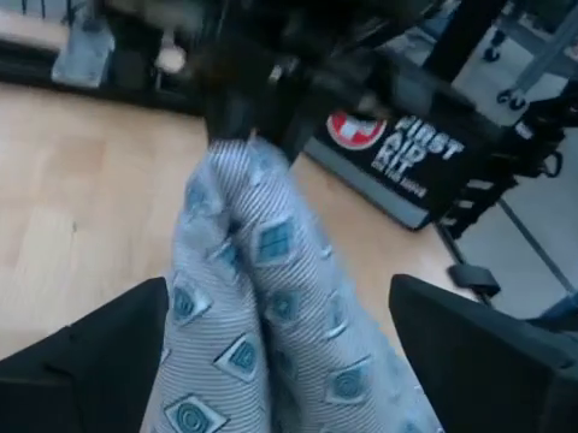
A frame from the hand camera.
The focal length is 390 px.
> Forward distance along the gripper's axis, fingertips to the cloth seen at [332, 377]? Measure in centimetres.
2.8
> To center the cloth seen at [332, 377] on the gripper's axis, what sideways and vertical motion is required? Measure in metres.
0.025 to the right, then 0.056 down
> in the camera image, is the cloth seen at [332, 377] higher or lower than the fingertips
lower
